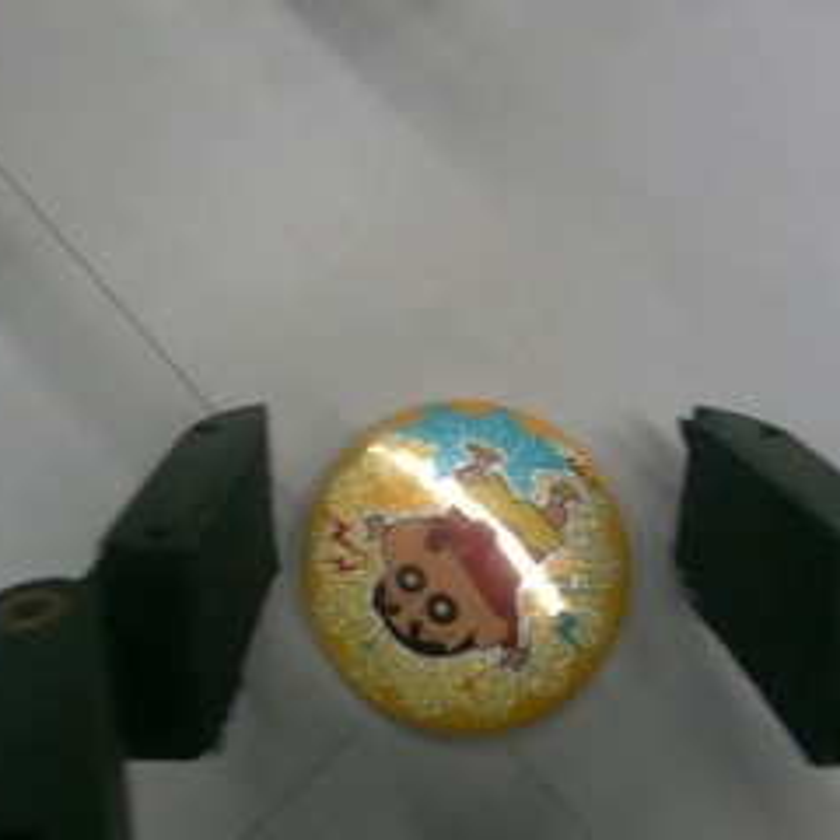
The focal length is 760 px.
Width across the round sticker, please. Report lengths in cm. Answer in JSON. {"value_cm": 4.2}
